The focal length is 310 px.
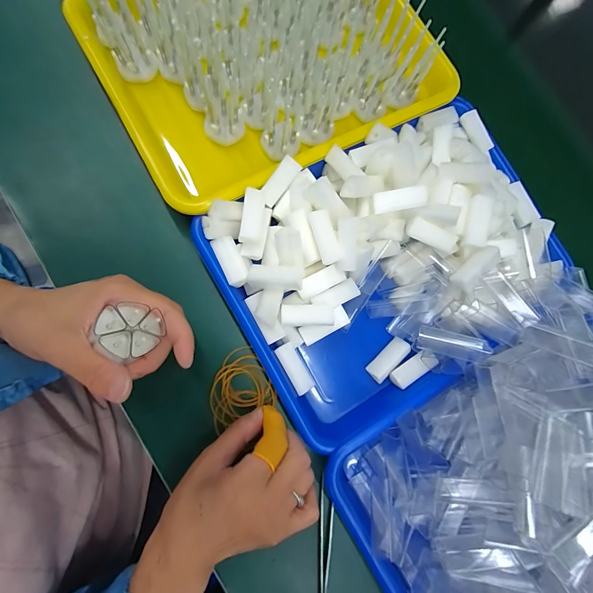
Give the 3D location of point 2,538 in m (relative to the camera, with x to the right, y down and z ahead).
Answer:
(-0.181, 0.149, 0.197)

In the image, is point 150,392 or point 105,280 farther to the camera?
point 150,392

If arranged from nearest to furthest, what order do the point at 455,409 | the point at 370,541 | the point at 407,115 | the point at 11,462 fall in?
the point at 11,462, the point at 370,541, the point at 455,409, the point at 407,115

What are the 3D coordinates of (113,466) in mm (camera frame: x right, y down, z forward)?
(-198, 183, 344)

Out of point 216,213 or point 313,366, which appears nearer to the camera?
point 216,213

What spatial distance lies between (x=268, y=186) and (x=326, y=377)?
0.18 metres

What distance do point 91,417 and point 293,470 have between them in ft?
0.73

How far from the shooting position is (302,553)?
28.0 cm

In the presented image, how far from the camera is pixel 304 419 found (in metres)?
0.27

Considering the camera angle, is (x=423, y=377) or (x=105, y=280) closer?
(x=105, y=280)

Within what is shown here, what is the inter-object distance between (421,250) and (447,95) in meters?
0.17

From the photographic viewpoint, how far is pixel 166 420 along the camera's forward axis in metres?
0.28

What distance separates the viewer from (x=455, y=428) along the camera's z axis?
27.6 cm

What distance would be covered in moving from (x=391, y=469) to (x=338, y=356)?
4.34 inches

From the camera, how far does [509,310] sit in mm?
291

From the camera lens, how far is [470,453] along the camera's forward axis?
0.26m

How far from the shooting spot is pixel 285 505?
22.9 cm

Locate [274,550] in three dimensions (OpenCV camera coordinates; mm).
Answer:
(-20, 228, 287)

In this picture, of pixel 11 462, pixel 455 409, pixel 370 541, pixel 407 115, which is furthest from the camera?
pixel 407 115

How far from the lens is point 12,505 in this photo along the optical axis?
20.8 centimetres

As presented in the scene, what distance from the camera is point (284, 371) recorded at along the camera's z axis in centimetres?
27.8

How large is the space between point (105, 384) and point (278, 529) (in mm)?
160

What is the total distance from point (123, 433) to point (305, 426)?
0.23 meters
